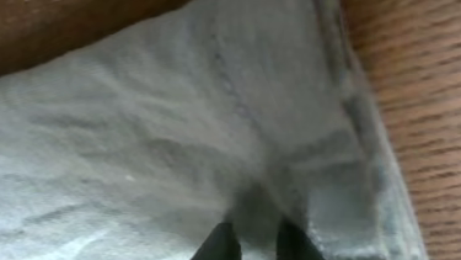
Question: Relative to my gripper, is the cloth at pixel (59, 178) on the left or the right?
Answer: Left.

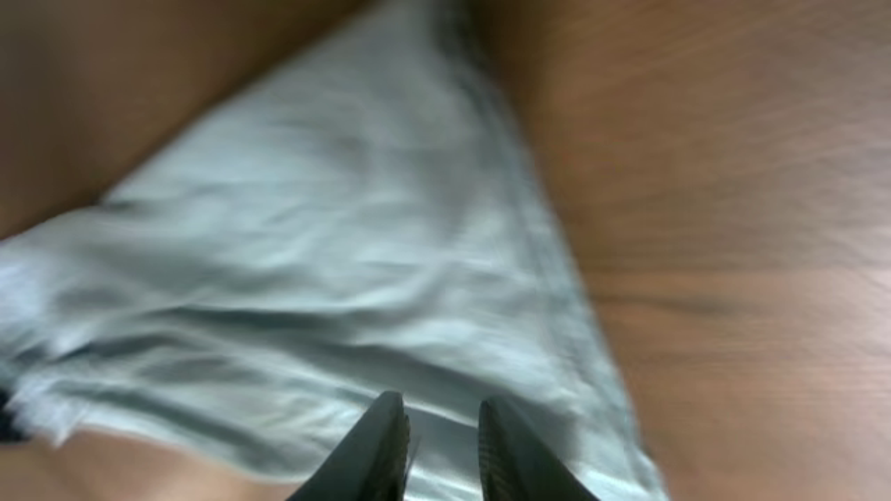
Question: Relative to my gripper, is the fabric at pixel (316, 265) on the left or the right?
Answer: Left.

